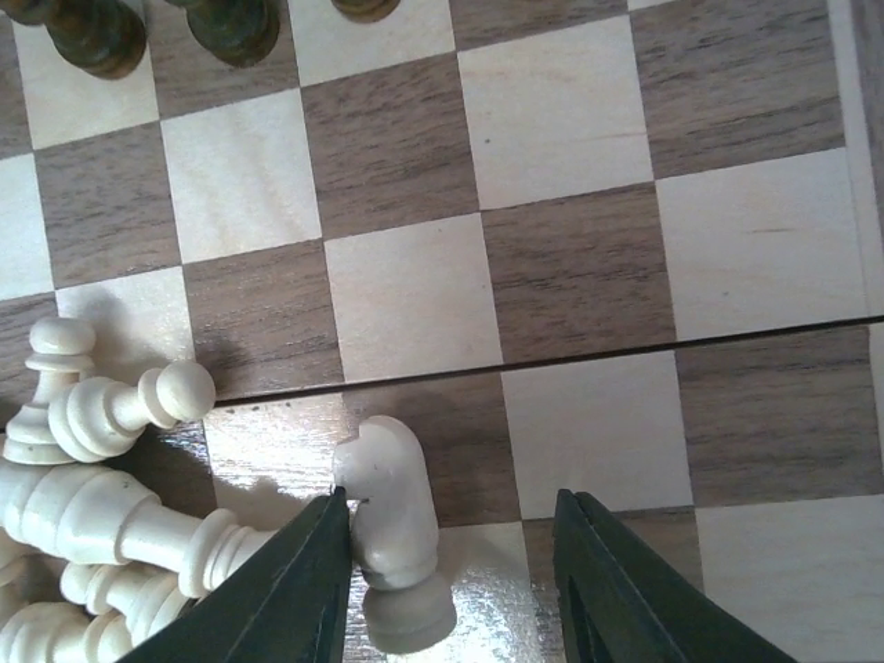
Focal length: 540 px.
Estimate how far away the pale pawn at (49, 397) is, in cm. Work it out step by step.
Physical span ≈ 2.8 cm
Edge pixels: (35, 463), (67, 317)
Apparent span = √((67 - 35)² + (463 - 317)²) = 149 px
Distance = focal length × physical span / apparent span = 540 × 2.8 / 149 = 10.1 cm
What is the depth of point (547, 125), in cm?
9.6
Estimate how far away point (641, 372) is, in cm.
9.5
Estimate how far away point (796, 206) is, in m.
0.090
